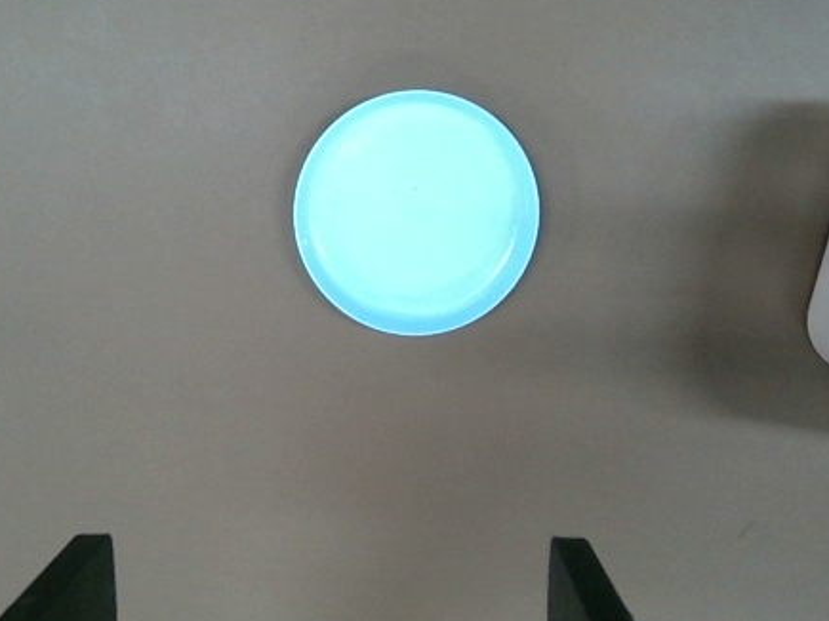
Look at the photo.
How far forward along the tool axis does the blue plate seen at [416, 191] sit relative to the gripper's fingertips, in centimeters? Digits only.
41.4
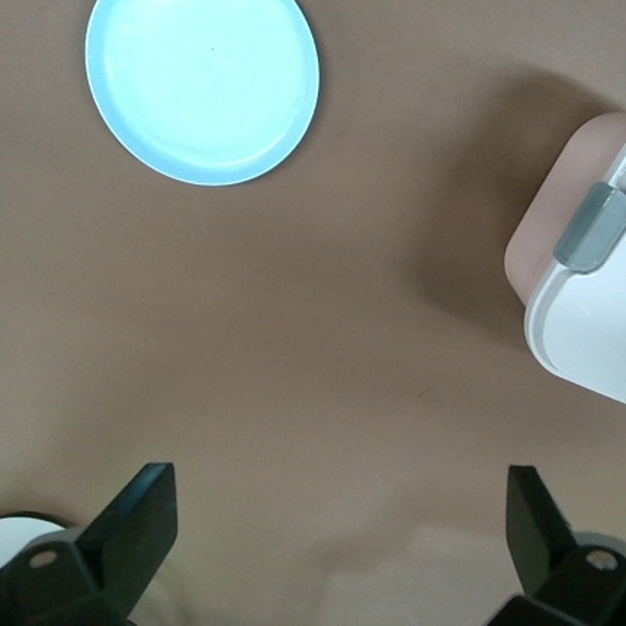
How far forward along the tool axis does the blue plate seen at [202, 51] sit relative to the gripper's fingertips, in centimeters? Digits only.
31.7
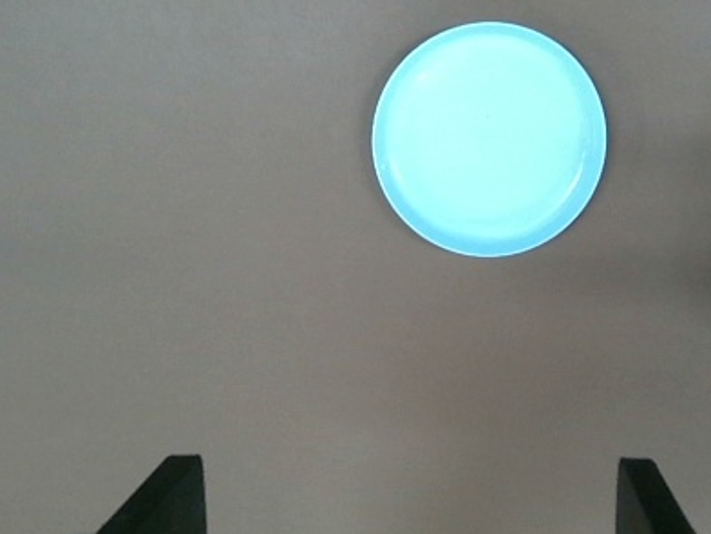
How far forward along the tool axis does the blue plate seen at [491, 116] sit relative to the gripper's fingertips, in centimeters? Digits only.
41.1
